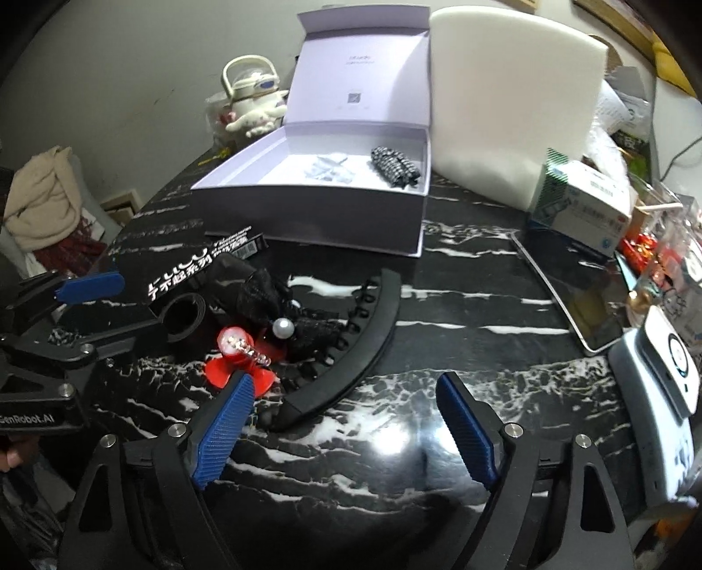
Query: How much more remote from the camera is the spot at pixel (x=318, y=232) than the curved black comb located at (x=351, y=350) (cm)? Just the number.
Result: 8.0
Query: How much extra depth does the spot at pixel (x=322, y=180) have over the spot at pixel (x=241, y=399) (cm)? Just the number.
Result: 21.6
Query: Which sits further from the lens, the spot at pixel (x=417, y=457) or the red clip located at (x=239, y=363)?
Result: red clip located at (x=239, y=363)
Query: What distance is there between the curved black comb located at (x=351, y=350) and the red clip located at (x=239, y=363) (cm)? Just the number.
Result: 6.4
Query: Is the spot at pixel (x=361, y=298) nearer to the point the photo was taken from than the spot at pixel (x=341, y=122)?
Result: yes
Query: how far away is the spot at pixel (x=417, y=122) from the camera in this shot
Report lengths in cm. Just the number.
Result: 30.9
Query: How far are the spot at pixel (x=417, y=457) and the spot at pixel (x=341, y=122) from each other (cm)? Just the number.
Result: 40.5
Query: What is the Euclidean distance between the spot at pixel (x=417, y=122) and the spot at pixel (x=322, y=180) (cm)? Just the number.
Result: 16.2
